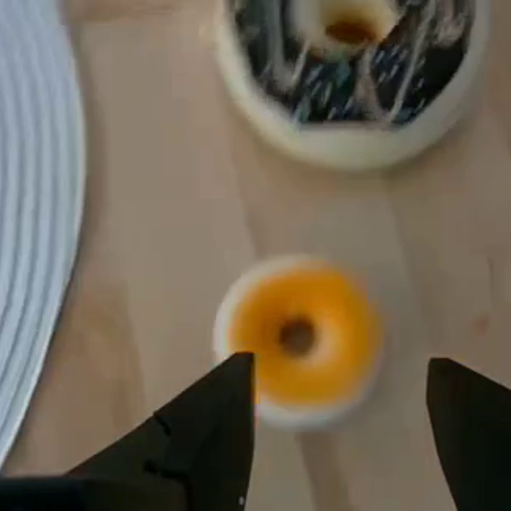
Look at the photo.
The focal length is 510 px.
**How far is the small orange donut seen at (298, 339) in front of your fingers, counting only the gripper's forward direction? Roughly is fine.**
roughly 4cm

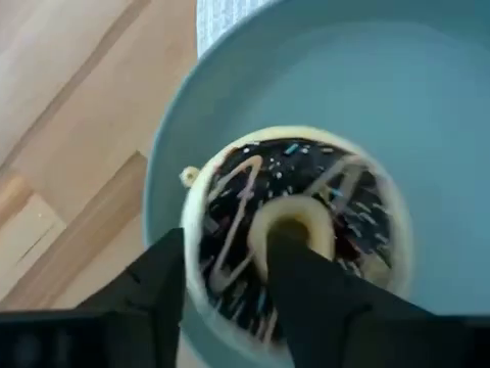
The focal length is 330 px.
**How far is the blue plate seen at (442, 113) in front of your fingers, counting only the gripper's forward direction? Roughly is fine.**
roughly 4cm

